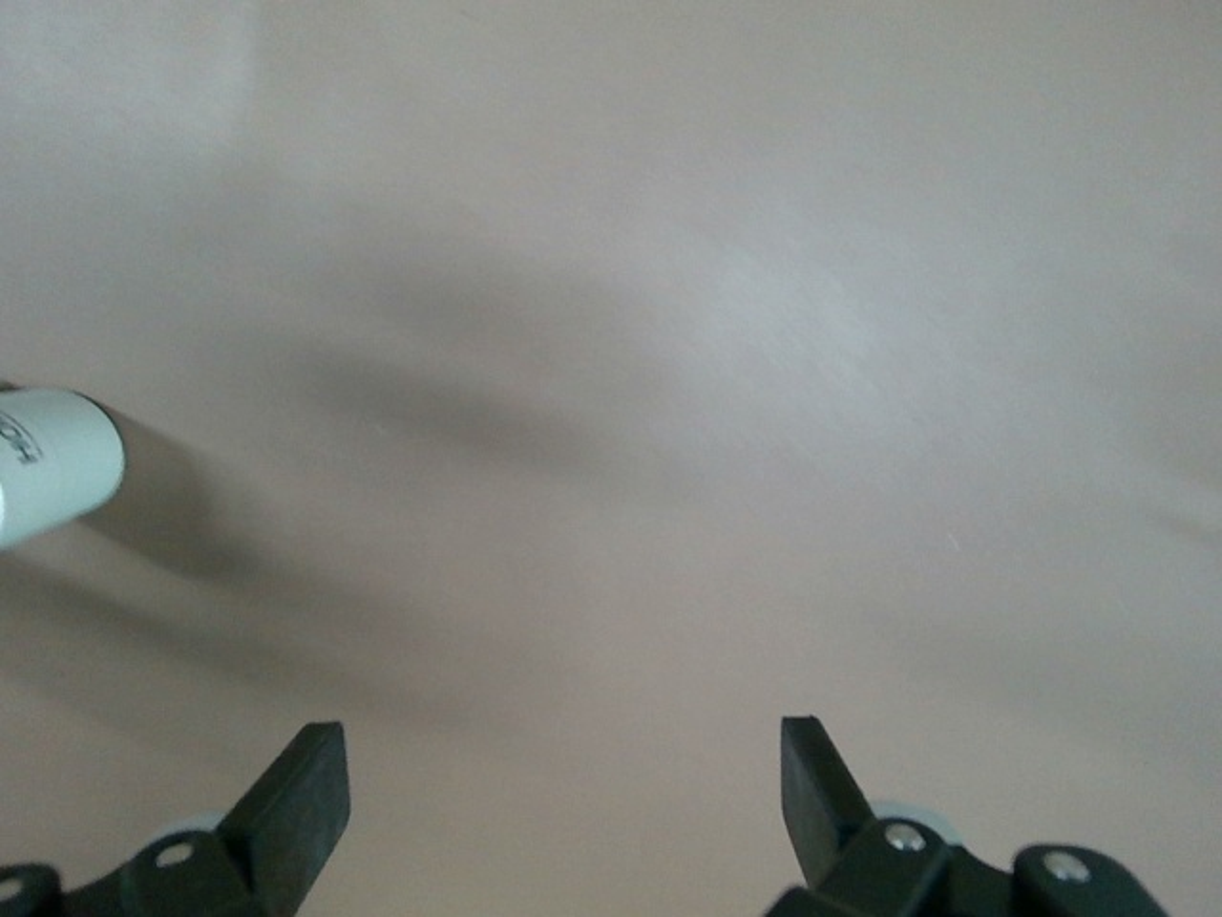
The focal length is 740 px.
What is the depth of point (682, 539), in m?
0.454
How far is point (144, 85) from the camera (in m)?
0.402
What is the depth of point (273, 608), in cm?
47.0
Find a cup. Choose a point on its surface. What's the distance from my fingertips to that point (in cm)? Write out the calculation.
Where the fingertips would meet: at (567, 730), depth ~ 16.4 cm
Cup: at (62, 447), depth ~ 39.8 cm
Forward = object depth - fingertip depth = 39.8 - 16.4 = 23.4 cm
Right of the fingertips ~ -29.1 cm
Down from the fingertips ~ -6.7 cm
Straight-line distance = sqrt(forward**2 + right**2 + down**2) = sqrt(23.4**2 + (-29.1)**2 + (-6.7)**2) = 37.9 cm
